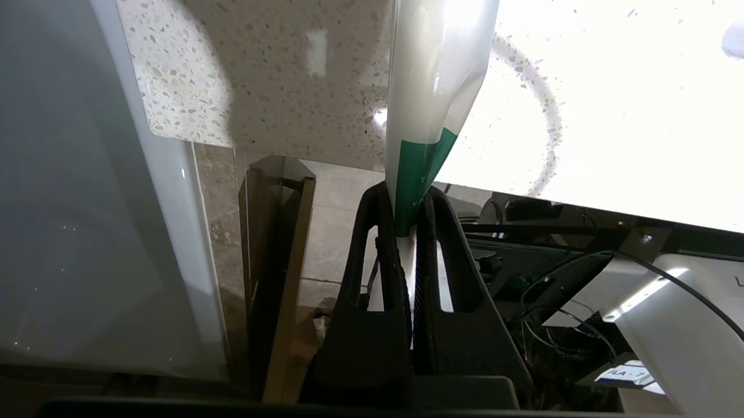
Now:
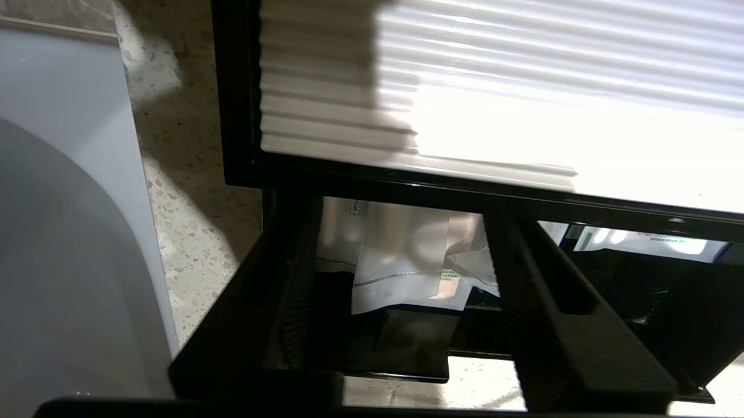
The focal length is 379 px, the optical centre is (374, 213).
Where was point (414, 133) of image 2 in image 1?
out of view
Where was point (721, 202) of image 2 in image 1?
out of view
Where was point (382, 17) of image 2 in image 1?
out of view
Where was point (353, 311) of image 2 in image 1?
out of view
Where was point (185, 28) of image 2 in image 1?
out of view
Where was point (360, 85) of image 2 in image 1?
out of view
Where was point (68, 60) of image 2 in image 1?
out of view
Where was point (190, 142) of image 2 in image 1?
out of view
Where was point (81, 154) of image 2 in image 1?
out of view
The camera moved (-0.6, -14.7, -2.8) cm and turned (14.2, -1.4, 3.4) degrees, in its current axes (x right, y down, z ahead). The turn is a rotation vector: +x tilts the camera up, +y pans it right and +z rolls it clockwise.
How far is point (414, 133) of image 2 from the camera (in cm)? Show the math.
Same point in image 1: out of view, so can't triangulate
Depth ~ 9.5 cm
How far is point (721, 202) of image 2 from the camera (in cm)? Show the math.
Same point in image 1: out of view, so can't triangulate
Depth ~ 10.7 cm
